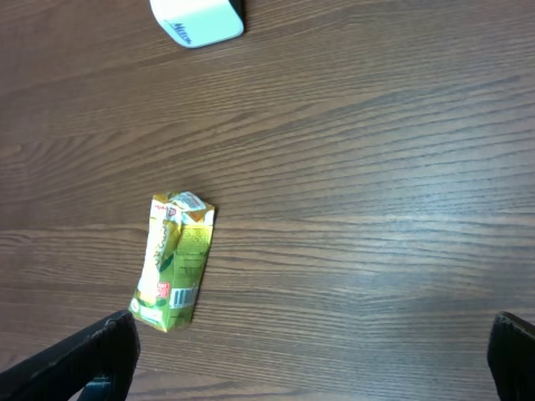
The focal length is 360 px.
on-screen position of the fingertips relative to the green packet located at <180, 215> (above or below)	below
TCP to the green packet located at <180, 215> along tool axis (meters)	0.25
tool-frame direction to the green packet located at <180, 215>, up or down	down
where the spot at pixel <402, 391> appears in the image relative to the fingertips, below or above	below
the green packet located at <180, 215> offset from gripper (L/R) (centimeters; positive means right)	-14
